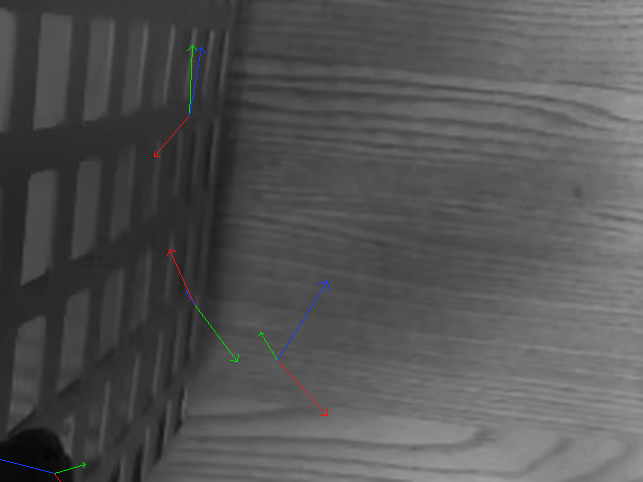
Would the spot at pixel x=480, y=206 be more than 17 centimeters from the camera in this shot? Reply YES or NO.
YES
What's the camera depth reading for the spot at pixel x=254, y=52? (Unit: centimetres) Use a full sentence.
The camera is separated from the spot at pixel x=254, y=52 by 38.1 centimeters.
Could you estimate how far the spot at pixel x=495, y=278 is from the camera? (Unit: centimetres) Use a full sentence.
In this image, the depth of the spot at pixel x=495, y=278 is roughly 37.4 centimeters.
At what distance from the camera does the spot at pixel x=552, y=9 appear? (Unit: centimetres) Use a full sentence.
Measured from the camera, the spot at pixel x=552, y=9 is 34.3 centimeters away.
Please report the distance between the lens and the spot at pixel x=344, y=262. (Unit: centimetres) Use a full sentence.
The depth of the spot at pixel x=344, y=262 is 39.1 centimeters.
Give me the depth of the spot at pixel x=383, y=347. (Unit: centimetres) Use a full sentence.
The spot at pixel x=383, y=347 has a depth from the camera of 39.5 centimeters.
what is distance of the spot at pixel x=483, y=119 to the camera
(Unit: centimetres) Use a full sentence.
The distance between the lens and the spot at pixel x=483, y=119 is 36.1 centimeters.
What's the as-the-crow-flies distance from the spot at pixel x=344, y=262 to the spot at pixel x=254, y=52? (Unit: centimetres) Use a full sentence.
The straight-line distance between the spot at pixel x=344, y=262 and the spot at pixel x=254, y=52 is 10.3 centimeters.
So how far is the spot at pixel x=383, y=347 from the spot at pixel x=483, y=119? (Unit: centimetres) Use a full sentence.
The spot at pixel x=483, y=119 lies at a distance from the spot at pixel x=383, y=347 of about 11.6 centimeters.
